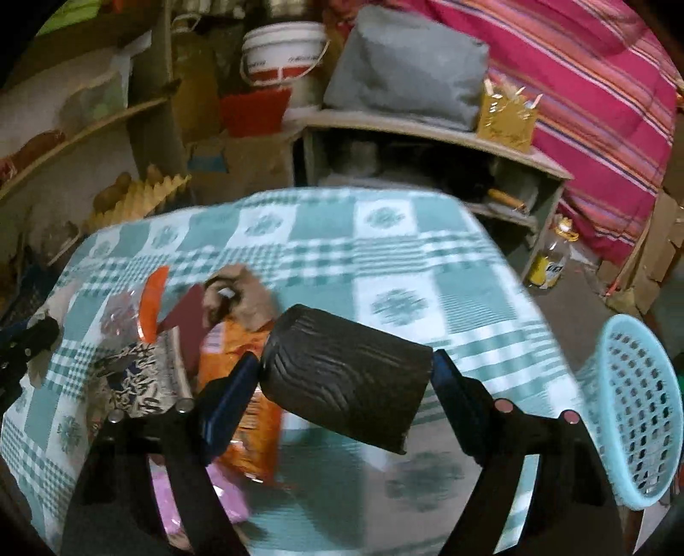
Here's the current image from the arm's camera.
**Question:** how far away is the point at column 425, row 141 from the camera in this shot
I need it in centimeters. Just the number.
**Answer:** 70.8

**Question:** Report the depth value at the orange strip located at column 150, row 304. I need it in centimeters. Just the number.
**Answer:** 19.1

**Question:** Need to know the nearer one: the dark printed packet or the point at column 169, row 93.
**Answer:** dark printed packet

